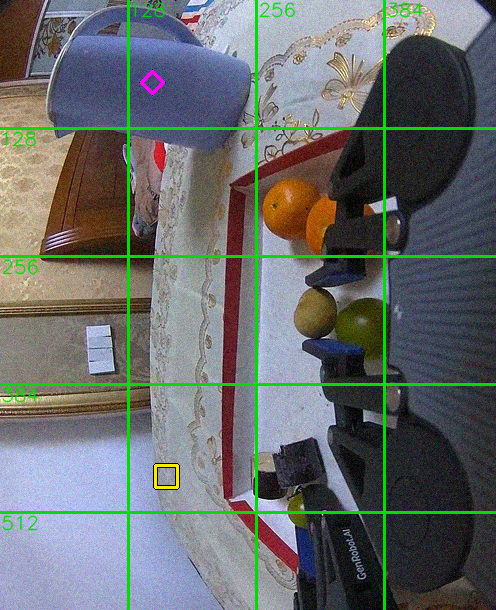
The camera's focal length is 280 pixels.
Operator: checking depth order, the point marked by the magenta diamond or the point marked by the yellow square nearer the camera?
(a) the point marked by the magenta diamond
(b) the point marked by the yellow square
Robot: a
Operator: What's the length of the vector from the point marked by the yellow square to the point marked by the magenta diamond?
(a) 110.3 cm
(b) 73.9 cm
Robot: b
